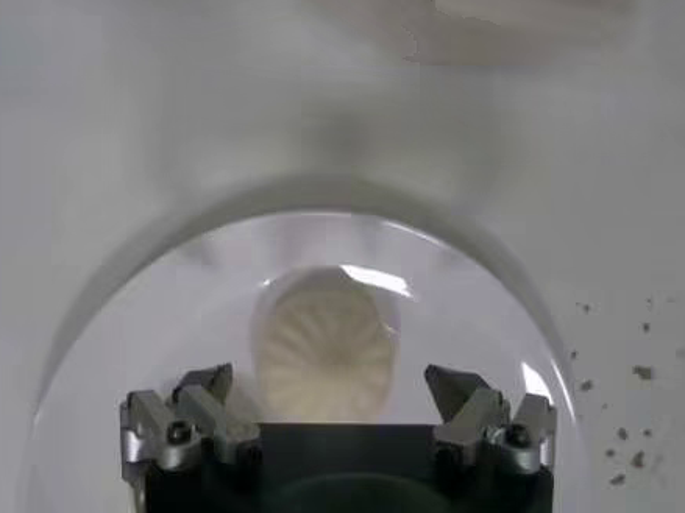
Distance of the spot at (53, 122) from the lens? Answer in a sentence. The distance between the camera and the spot at (53, 122) comes out to 281 millimeters.
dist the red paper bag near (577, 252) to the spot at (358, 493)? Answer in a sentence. This image doesn't seem to have a red paper bag in it.
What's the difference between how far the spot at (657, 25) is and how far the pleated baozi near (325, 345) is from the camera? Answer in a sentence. The range offset of the spot at (657, 25) beyond the pleated baozi near (325, 345) is 58 millimeters.
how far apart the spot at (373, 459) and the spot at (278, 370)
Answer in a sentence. The distance separating the spot at (373, 459) and the spot at (278, 370) is roughly 152 millimeters.
